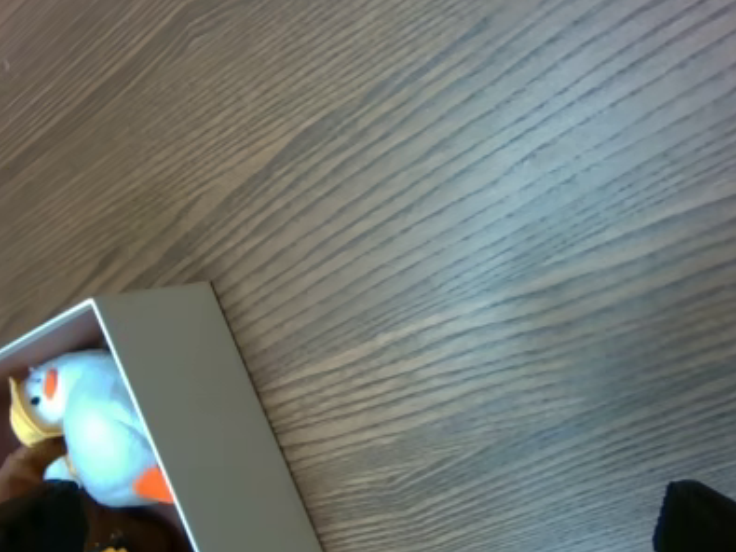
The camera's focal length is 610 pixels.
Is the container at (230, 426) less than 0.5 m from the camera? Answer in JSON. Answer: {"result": true}
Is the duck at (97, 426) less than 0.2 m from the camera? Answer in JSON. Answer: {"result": false}
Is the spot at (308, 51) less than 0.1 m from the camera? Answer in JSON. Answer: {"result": false}
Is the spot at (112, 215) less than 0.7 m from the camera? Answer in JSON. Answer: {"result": true}
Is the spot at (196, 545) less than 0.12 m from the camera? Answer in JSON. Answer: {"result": false}
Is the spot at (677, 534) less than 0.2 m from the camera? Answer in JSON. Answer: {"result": true}
